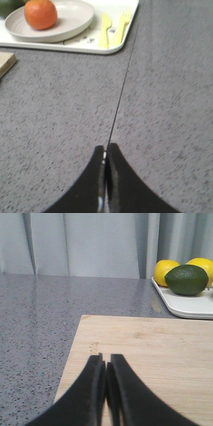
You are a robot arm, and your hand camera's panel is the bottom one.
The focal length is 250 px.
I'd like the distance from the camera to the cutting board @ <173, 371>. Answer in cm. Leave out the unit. 26.0
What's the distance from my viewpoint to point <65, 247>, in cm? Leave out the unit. 65.9
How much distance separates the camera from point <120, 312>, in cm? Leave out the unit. 45.0
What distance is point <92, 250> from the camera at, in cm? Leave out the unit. 66.6
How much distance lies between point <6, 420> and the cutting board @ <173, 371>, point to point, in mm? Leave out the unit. 160
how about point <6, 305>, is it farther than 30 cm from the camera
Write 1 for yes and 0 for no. 1
